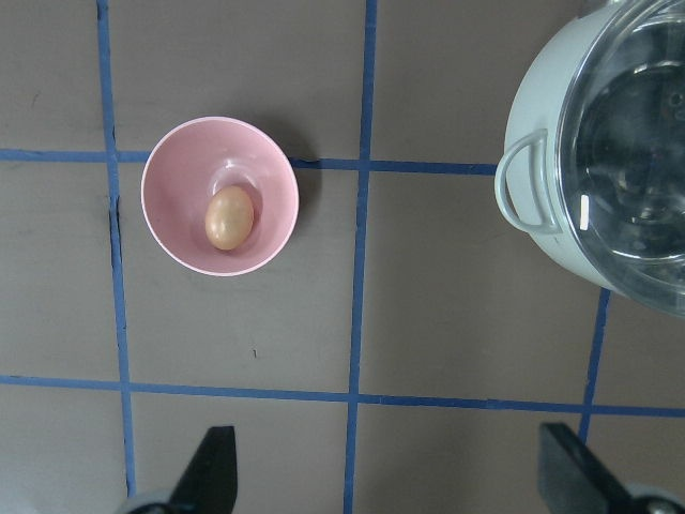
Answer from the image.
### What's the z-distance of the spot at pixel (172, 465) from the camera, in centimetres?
53.9

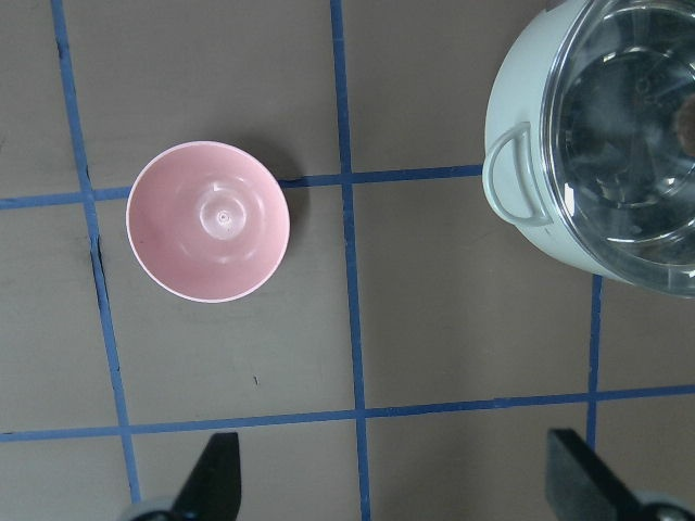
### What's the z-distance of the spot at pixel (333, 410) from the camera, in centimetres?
51.2

